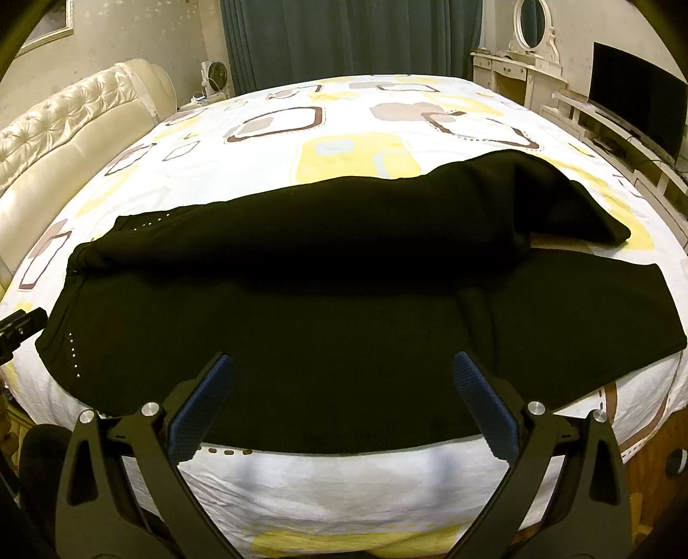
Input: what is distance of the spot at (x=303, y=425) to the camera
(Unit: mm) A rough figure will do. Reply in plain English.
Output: In camera coordinates, the spot at (x=303, y=425) has a depth of 134 mm.
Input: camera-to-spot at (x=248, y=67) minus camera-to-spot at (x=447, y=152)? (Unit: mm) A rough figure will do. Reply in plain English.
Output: Taking the spot at (x=447, y=152) as the reference, the spot at (x=248, y=67) is farther away by 1684 mm.
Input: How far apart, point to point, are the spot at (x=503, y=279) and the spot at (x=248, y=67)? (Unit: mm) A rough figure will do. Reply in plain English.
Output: The distance from the spot at (x=503, y=279) to the spot at (x=248, y=67) is 3141 mm.
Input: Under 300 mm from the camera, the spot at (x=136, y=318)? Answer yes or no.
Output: yes
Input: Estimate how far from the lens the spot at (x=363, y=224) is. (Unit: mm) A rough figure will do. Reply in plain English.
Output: Judging by eye, the spot at (x=363, y=224) is 184 mm from the camera.
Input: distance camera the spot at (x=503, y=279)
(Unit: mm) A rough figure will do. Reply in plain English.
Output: Along the camera's viewing axis, the spot at (x=503, y=279) is 191 mm out.
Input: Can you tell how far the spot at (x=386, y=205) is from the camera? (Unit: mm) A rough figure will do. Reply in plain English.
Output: The spot at (x=386, y=205) sits 183 mm from the camera.
